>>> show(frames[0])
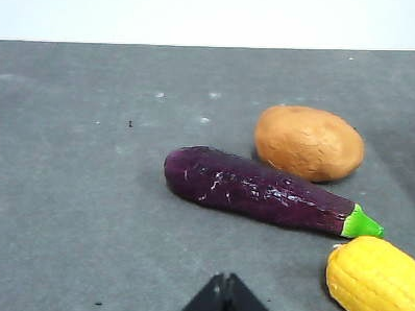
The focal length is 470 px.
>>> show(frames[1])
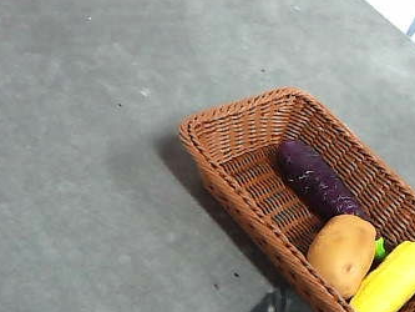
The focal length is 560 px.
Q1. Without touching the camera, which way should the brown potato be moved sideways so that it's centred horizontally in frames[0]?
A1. Left

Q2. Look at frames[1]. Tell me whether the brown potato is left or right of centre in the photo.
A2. Right

